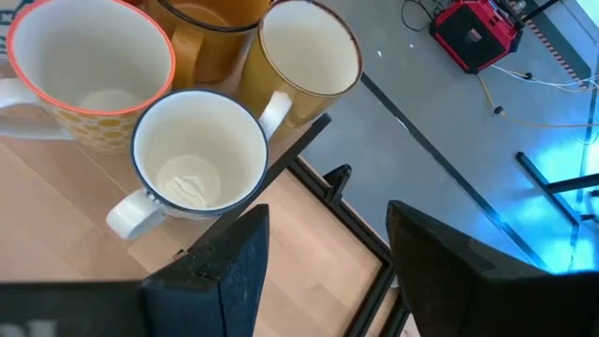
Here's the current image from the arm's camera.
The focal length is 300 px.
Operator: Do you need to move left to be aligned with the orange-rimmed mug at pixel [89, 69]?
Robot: yes
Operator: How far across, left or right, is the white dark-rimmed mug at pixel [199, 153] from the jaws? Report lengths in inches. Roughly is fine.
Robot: left 4 in
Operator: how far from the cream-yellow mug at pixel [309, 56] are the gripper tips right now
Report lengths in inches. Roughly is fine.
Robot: about 7 in
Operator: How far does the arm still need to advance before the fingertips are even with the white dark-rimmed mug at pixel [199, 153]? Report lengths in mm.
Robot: about 138 mm
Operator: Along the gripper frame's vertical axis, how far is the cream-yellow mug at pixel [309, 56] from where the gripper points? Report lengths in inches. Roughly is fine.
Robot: up 2 in
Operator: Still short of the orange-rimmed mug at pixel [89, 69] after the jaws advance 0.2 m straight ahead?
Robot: no
